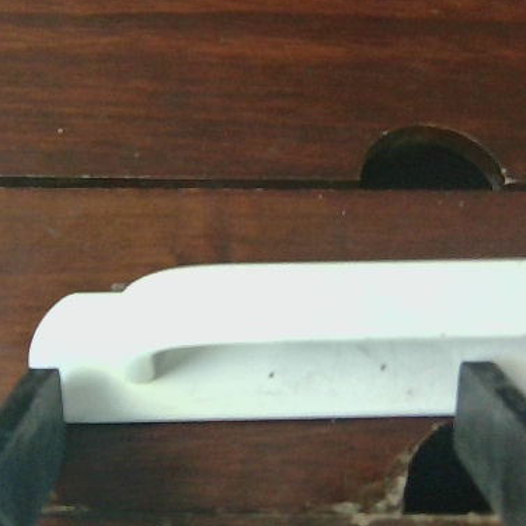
The off-center distance of the handle at (x=341, y=340) from the gripper centerline is fifteen millimetres to the right.
For the jaws to point directly at the handle at (x=341, y=340), the camera frame direction is up.
